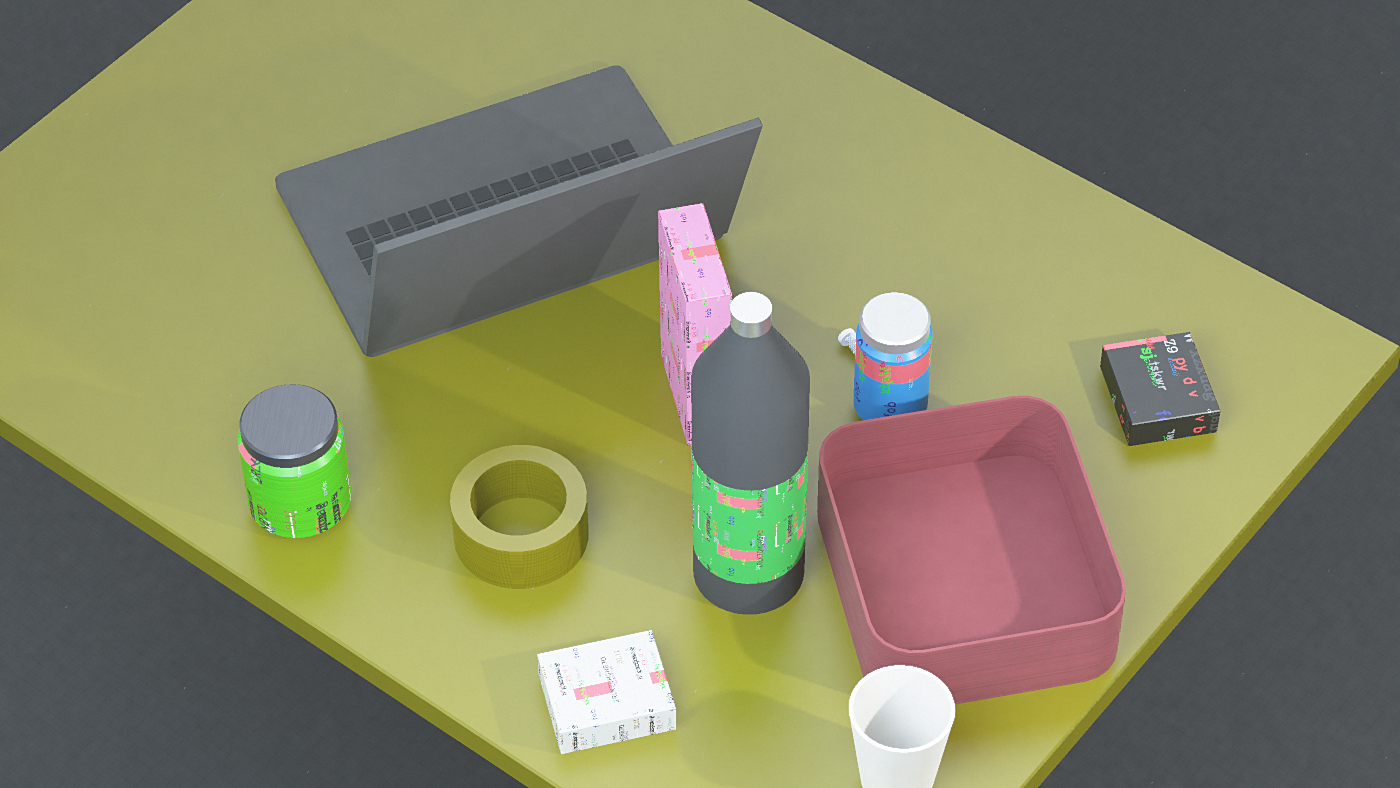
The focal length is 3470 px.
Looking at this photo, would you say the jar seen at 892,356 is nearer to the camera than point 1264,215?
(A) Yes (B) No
A
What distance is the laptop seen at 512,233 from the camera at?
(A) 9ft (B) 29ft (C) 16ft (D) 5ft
A
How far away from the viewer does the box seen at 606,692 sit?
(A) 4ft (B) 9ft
B
